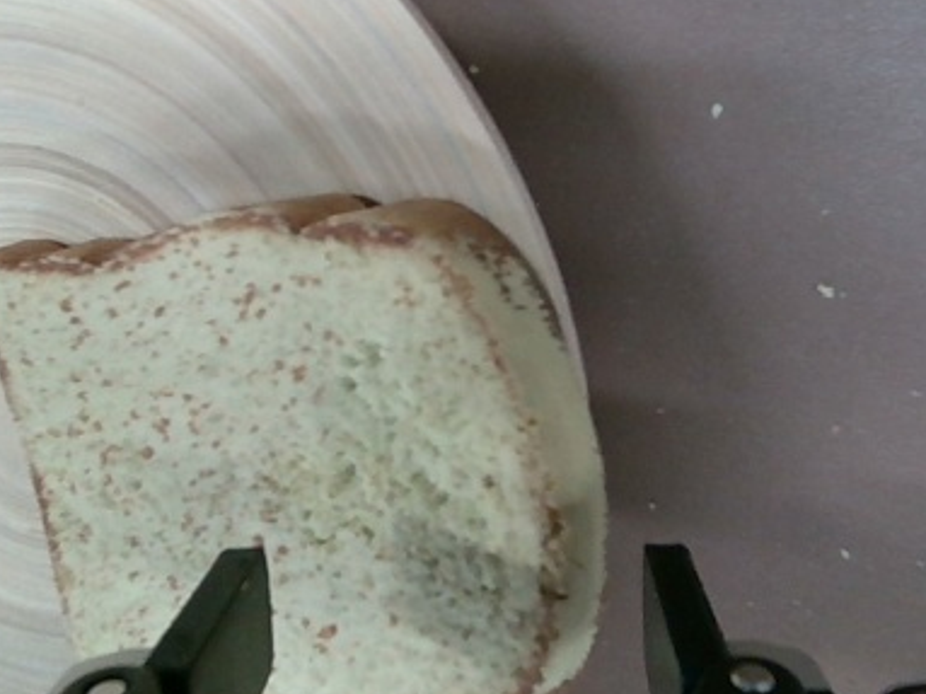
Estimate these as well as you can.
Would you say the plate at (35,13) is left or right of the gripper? left
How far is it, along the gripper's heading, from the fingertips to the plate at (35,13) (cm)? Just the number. 5.8
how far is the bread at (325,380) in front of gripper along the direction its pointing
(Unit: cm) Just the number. 1.6
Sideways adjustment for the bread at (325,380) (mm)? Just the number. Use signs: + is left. 25
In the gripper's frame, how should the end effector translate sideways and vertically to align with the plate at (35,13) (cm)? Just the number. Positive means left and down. [9.6, -10.6]
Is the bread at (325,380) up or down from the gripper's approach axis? up
